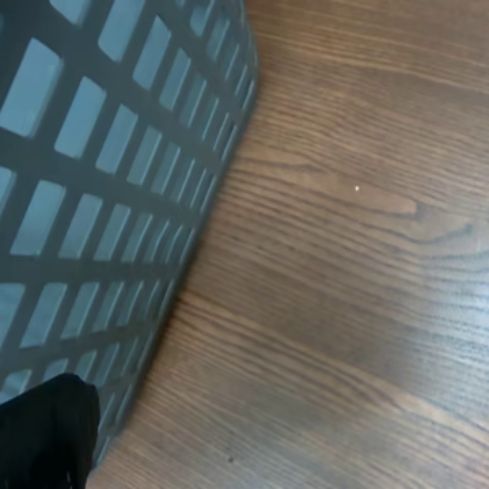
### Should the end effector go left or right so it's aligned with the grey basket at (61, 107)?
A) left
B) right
A)

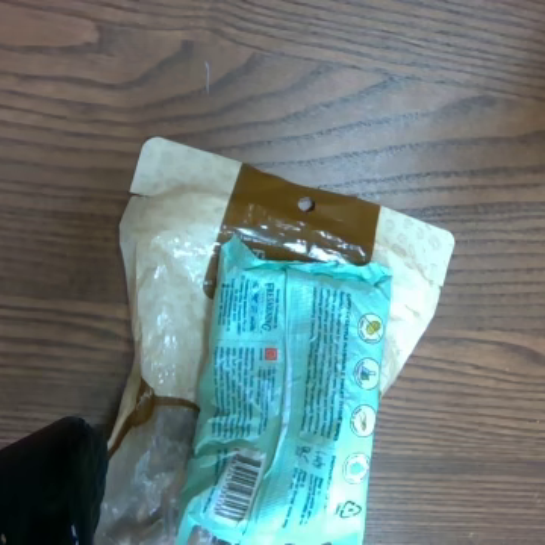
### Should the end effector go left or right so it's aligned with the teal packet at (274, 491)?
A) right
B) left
B)

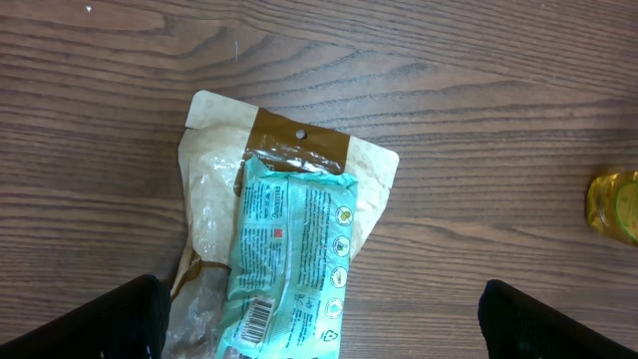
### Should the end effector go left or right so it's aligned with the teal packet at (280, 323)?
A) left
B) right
A)

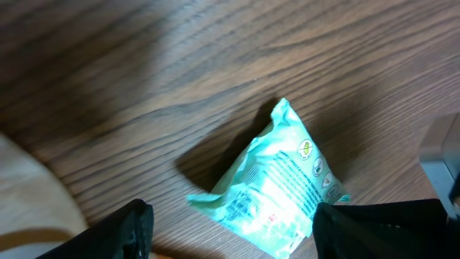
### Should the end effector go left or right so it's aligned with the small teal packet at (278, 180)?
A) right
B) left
A)

